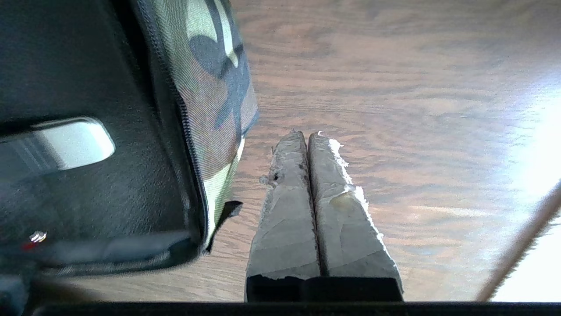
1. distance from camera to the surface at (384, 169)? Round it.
0.35 meters
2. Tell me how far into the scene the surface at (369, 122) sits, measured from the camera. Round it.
0.32 meters
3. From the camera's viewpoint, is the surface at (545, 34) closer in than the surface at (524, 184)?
yes
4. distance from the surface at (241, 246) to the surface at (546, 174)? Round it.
0.42 meters
